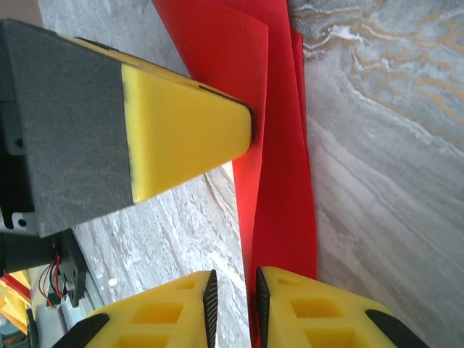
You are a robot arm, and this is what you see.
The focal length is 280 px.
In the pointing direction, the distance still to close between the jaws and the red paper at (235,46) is 51 millimetres.
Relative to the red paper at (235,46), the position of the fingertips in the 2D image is lower.
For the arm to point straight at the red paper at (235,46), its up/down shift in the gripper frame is 70 millimetres up.
